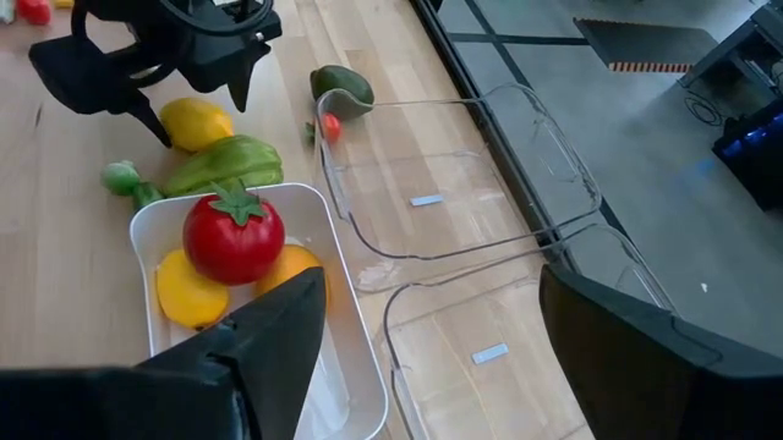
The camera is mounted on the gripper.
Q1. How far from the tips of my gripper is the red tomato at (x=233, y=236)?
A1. 19.0 centimeters

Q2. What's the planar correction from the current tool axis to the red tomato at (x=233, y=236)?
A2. 11.5 centimeters left and 4.5 centimeters down

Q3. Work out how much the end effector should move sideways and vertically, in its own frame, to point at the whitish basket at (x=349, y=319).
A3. 4.2 centimeters left and 11.8 centimeters down

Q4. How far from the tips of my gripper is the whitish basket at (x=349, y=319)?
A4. 20.2 centimeters

